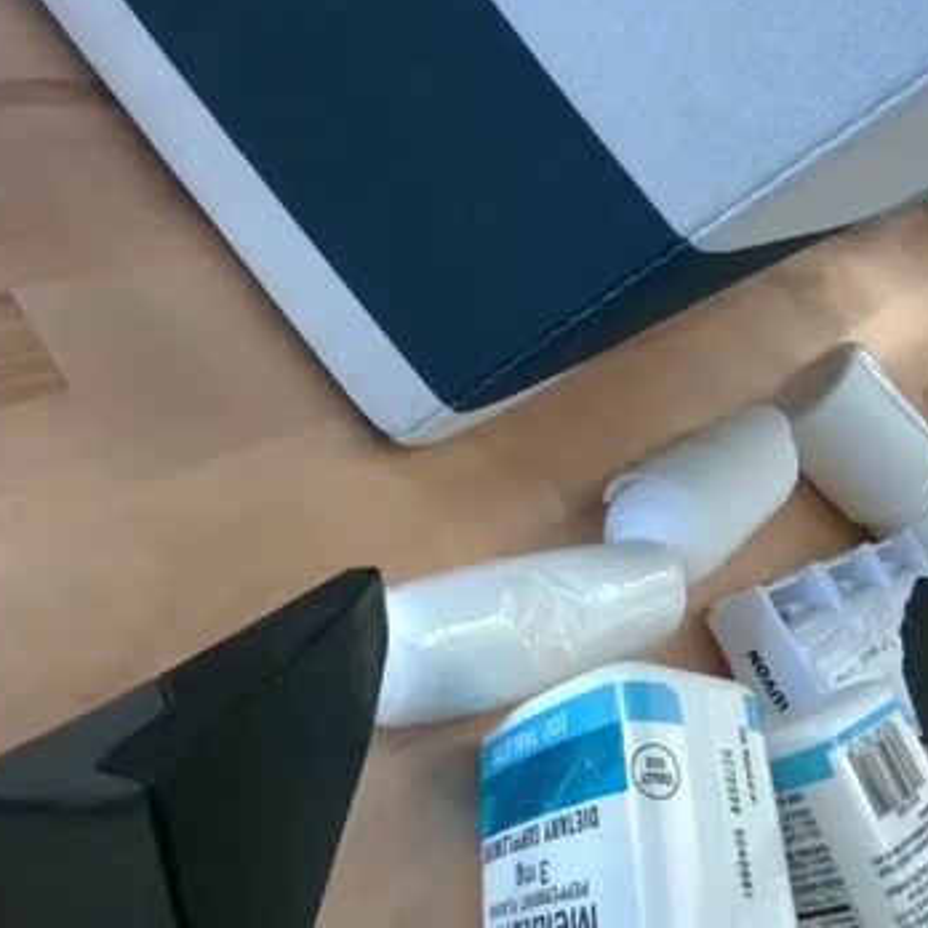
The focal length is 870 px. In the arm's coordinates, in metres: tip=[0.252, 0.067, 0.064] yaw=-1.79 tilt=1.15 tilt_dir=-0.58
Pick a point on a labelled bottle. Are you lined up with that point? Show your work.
Labelled bottle: pixel (625, 796)
Where the gripper would land, going straight down: (384, 757)
Gap right in the picture: about 0.025 m
Gap up in the picture: about -0.010 m
Picture right, in the arm's axes = (cos(yaw), sin(yaw)) = (cos(-1.79), sin(-1.79)) = (-0.217, -0.976)
Picture up, in the arm's axes = (-sin(yaw), cos(yaw)) = (0.976, -0.217)
Move = gap right * picture right + gap up * picture up = 0.025 * (-0.217, -0.976) + (-0.010) * (0.976, -0.217) = (-0.015, -0.022) m
Goal = tip + move = (0.252, 0.067) + (-0.015, -0.022) = (0.237, 0.045) m
Length of the move = sqrt((-0.015)^2 + (-0.022)^2) = 0.027 m
Lined up (within 0.02 m)? 0.027 >= 0.02, so no
